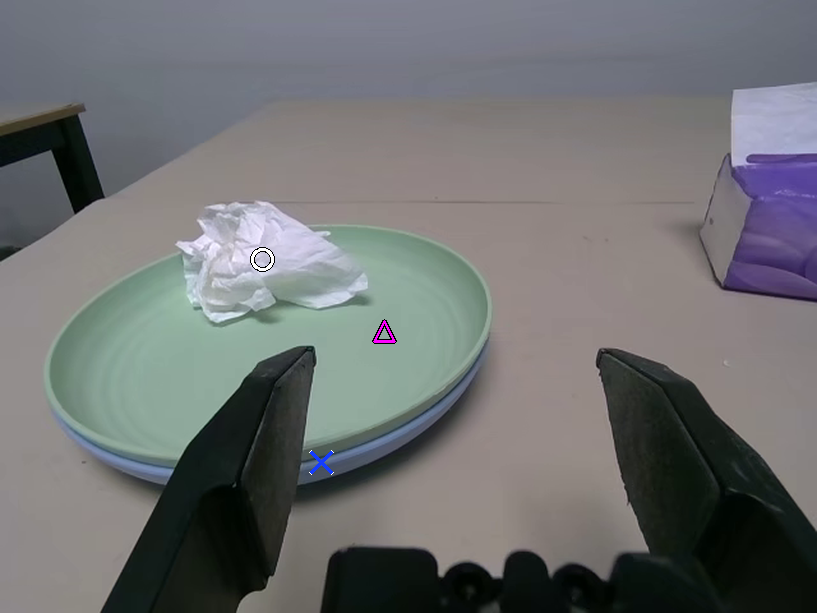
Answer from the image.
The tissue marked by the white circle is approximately 5.3 cm in width.
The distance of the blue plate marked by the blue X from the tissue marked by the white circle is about 12.5 cm.
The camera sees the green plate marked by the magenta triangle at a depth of 23.9 cm.
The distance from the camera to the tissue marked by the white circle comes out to 24.8 cm.
